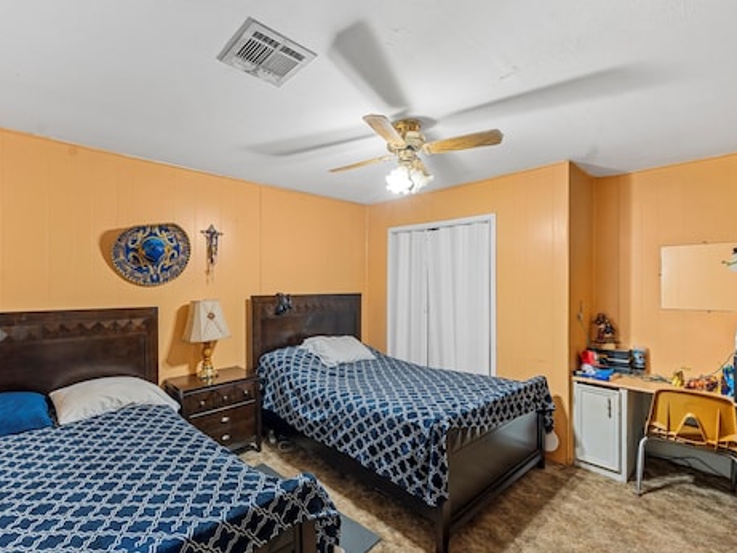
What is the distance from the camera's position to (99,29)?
136 cm

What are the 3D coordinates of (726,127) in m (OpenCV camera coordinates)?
(2.14, -0.90, 2.68)

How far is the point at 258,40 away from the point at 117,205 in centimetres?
189

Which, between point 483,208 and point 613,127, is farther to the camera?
point 483,208

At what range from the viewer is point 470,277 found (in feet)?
12.6

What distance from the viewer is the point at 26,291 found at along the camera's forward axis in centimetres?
221

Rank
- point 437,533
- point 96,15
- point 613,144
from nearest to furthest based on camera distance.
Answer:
point 96,15, point 437,533, point 613,144

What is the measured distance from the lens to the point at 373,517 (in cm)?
236

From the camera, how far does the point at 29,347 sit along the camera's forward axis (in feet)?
7.07

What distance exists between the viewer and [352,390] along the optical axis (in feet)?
9.17

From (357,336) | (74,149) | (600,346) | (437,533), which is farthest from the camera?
(357,336)

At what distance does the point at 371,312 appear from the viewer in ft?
15.2

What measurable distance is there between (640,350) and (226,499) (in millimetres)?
3556

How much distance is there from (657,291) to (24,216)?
4.79 metres

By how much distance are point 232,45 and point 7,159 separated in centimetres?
185

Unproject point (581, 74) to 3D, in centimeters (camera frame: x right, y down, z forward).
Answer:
(95, -92, 193)

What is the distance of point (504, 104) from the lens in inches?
86.4

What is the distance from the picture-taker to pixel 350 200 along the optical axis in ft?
14.5

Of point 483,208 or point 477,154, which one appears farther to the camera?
point 483,208

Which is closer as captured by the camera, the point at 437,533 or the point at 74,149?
the point at 437,533

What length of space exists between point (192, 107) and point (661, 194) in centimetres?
366

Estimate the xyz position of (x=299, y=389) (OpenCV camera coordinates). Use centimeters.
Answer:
(-57, 91, 297)

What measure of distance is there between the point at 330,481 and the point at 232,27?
2.81 meters
